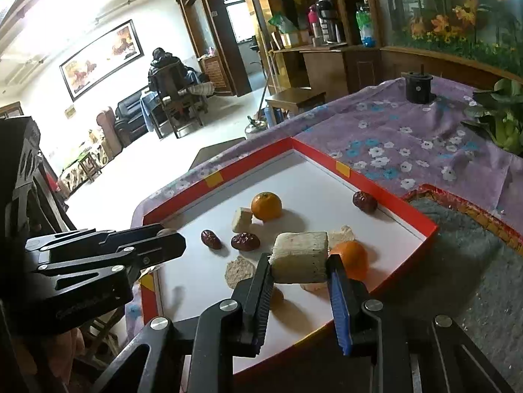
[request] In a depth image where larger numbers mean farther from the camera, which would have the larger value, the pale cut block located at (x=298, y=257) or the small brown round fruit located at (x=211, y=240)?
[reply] the small brown round fruit
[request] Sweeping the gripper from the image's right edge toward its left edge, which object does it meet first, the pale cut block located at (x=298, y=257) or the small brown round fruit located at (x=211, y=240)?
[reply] the pale cut block
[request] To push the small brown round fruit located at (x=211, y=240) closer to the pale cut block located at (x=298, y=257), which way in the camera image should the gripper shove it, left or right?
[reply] right
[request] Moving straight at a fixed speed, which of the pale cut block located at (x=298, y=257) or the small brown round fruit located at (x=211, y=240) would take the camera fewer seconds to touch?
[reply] the pale cut block
